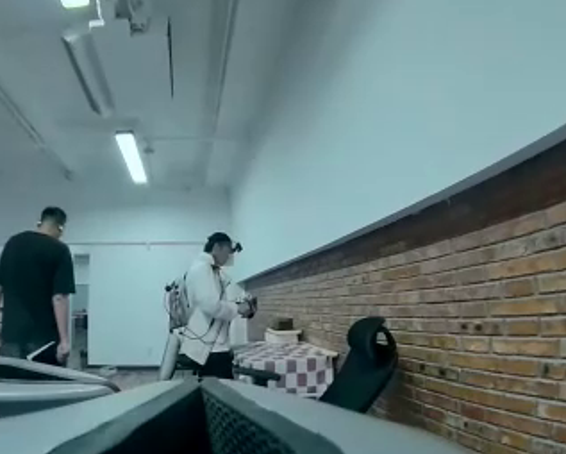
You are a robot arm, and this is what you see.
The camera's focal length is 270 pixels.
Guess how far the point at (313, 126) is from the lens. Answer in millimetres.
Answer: 1807 mm
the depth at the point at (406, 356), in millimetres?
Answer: 1182 mm
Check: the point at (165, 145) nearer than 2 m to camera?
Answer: Nope
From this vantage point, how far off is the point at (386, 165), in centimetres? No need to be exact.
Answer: 119 cm
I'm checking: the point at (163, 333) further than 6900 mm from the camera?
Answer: Nope
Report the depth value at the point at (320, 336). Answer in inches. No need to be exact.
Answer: 77 in
